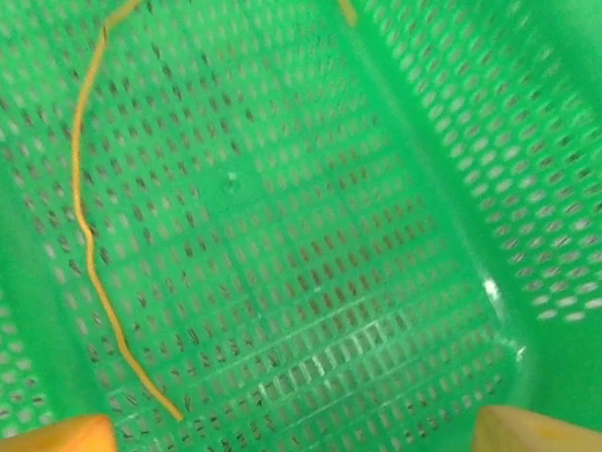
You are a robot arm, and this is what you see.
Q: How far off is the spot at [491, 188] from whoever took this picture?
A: 9.7in
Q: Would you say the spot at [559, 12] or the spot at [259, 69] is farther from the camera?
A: The spot at [259, 69]
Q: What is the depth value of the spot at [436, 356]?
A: 9.6in
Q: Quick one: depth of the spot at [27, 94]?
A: 9.2in
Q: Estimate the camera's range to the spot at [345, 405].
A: 9.0in
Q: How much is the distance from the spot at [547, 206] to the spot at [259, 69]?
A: 5.8in
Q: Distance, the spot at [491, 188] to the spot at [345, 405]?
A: 4.7in
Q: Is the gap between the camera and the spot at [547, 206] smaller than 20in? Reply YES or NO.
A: YES
